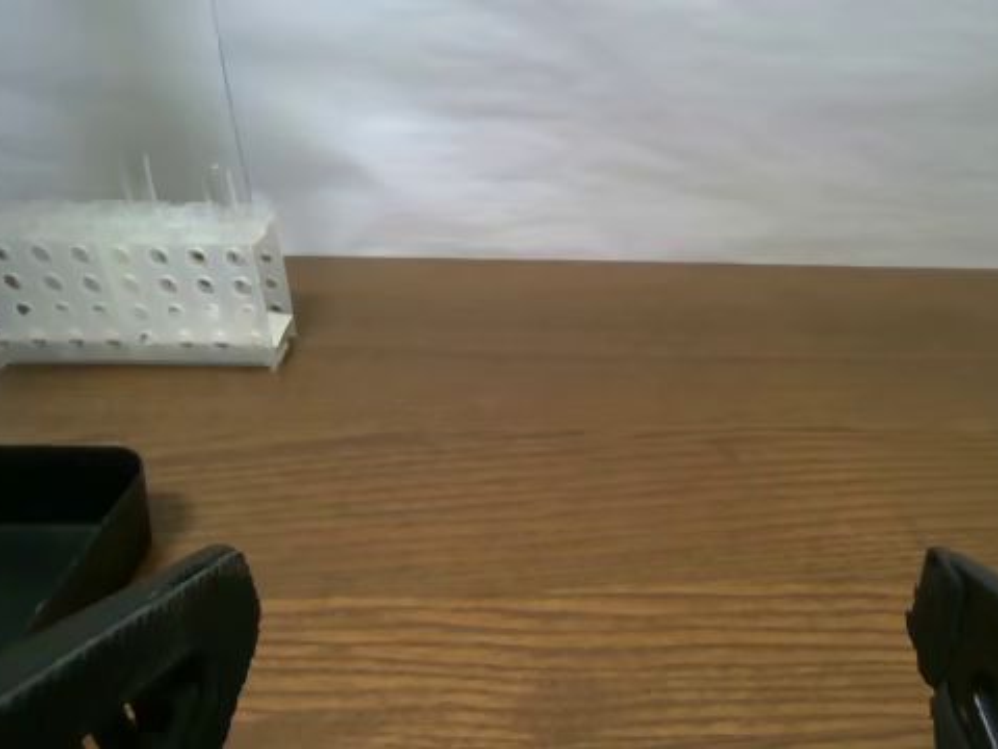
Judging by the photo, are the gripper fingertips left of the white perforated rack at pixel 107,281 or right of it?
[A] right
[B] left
A
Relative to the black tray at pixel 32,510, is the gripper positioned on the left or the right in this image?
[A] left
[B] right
B
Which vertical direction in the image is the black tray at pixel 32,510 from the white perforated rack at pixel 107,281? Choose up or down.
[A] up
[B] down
B
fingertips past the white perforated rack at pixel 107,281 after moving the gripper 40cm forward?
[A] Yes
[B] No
A
